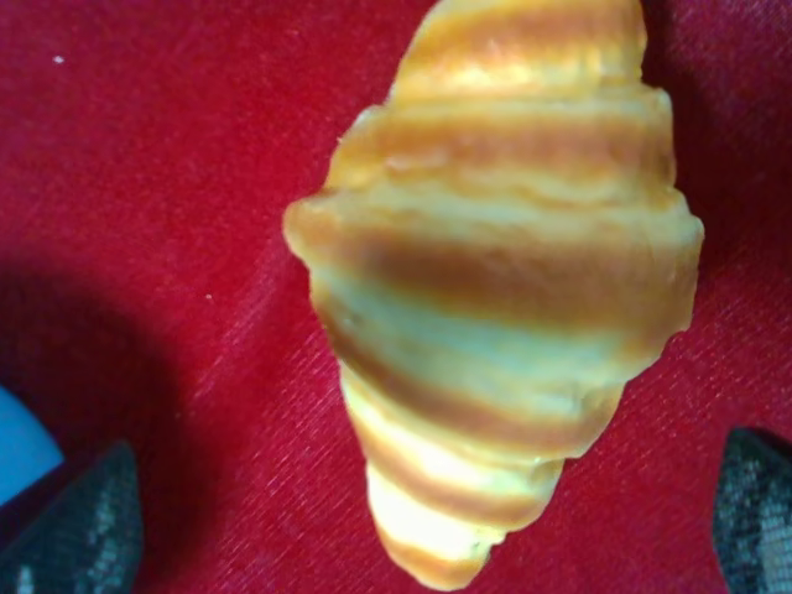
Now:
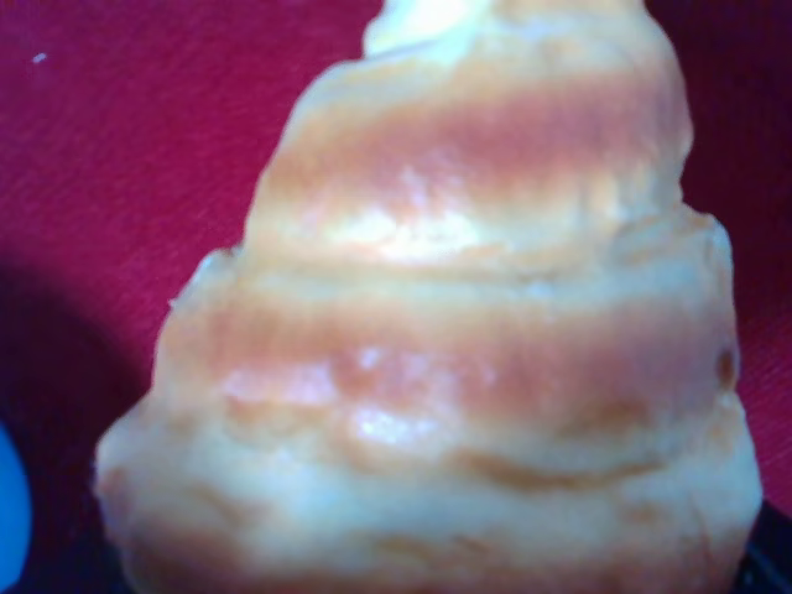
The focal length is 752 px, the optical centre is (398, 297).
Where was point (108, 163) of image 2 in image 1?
[129, 157]
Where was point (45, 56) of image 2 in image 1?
[64, 58]
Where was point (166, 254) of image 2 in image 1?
[193, 242]
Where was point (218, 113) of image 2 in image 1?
[227, 92]
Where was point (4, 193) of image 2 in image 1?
[36, 198]
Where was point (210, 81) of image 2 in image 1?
[216, 60]
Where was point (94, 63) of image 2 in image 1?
[106, 59]
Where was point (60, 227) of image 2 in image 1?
[90, 225]
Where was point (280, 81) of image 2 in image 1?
[283, 51]
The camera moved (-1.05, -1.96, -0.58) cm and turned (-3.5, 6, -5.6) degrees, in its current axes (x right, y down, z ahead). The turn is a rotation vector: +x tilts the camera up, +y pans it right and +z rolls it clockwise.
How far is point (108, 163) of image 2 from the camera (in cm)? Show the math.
Same point in image 1: (129, 157)
Lens distortion: small
With the camera's turn undone = (129, 157) rotated by (3.5, -6, 5.6) degrees = (50, 70)
Parallax in y = 70 − 163 = -93 px
Pixels from centre = 70 − 297 = -227 px
Depth = (focal length × move down − pixels from centre × move ahead) ÷ parallax = (752 × (-1.96) − (-227) × (-0.58)) ÷ (-93) = (-1473.92 − 131.66) ÷ (-93) = -1605.58 ÷ (-93) = 17.3 cm
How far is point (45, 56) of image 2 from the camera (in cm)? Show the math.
Same point in image 1: (64, 58)
Lens distortion: small
With the camera's turn undone = (64, 58) rotated by (3.5, -6, 5.6) degrees = (-15, -46)
Parallax in y = -46 − 56 = -102 px
Pixels from centre = -46 − 297 = -343 px
Depth = (focal length × move down − pixels from centre × move ahead) ÷ parallax = (752 × (-1.96) − (-343) × (-0.58)) ÷ (-102) = (-1473.92 − 198.94) ÷ (-102) = -1672.86 ÷ (-102) = 16.4 cm
